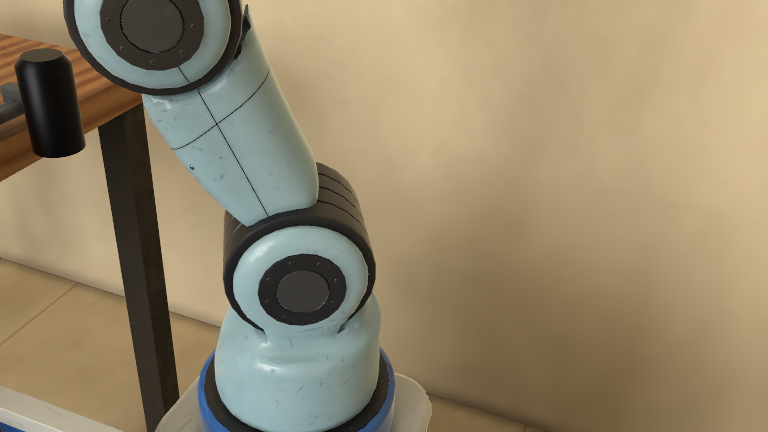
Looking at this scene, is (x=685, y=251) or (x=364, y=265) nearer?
(x=364, y=265)

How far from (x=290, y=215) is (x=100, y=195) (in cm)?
131.4

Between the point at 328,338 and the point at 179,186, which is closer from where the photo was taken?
the point at 328,338

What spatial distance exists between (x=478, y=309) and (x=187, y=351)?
0.714 meters

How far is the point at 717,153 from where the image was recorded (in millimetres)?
1186

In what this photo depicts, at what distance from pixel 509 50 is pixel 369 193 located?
41.1 cm

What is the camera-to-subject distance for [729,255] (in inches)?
49.64

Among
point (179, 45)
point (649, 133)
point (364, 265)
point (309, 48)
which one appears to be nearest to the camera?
point (179, 45)

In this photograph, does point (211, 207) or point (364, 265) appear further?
point (211, 207)

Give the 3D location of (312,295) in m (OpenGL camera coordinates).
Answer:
(-0.060, -0.066, -0.613)

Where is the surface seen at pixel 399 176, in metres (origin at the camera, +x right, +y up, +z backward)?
(0.030, 0.077, -1.426)

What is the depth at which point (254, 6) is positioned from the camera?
1.363m

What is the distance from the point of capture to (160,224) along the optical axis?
1.730m

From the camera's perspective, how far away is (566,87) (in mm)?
1223

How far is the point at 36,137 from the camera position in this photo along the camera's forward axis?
33.53 inches

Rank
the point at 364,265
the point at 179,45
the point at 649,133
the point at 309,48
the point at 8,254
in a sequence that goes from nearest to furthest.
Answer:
1. the point at 179,45
2. the point at 364,265
3. the point at 649,133
4. the point at 309,48
5. the point at 8,254

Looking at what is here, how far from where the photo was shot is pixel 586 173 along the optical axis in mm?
1284

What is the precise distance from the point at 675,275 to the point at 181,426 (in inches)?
36.51

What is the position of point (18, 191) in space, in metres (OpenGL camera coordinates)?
(-0.923, 0.062, -1.859)

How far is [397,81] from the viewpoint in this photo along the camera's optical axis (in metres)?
1.330

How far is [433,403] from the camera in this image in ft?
5.414

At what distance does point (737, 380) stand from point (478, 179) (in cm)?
61.2

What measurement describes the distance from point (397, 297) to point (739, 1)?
2.802ft
